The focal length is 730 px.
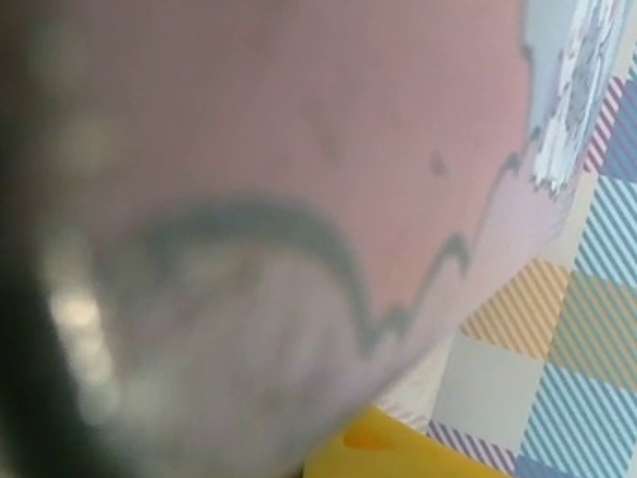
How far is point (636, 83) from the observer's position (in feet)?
2.132

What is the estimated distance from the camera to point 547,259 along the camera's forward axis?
2.226 ft

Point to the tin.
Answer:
(259,58)

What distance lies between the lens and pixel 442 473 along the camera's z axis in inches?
2.92

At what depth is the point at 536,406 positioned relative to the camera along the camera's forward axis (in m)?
0.686

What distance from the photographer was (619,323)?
2.168 ft

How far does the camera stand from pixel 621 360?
2.170ft
